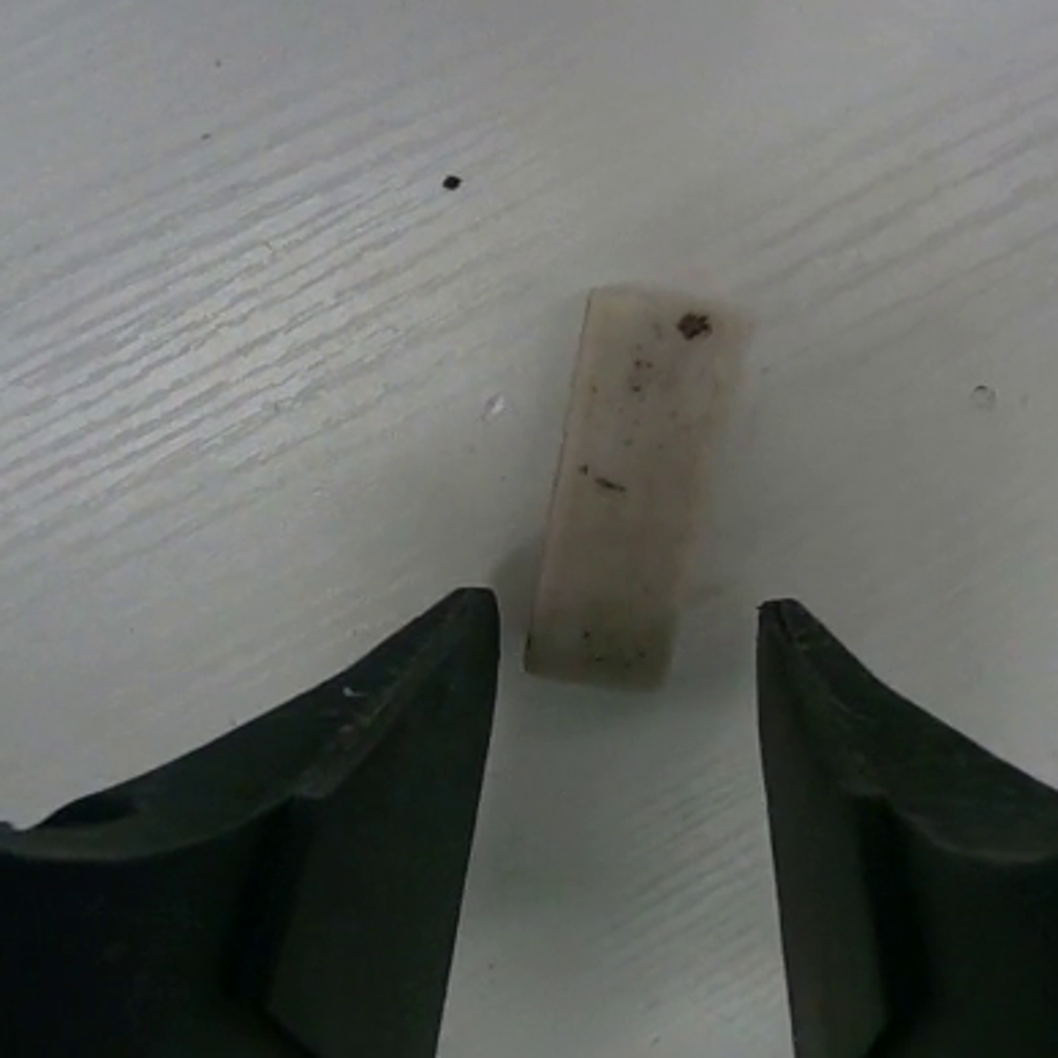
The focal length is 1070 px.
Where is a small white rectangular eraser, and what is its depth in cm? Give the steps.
Location: (635, 488)
Edge pixels: (589, 675), (665, 291)
Span in pixels = sqrt((665 - 589)**2 + (675 - 291)**2) = 391 px
Real span ~ 5.6 cm
Distance = focal length * real span / span in pixels = 1070 * 5.6 / 391 = 15.3 cm
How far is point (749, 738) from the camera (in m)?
0.16
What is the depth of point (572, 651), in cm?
15.4
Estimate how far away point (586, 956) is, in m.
0.16
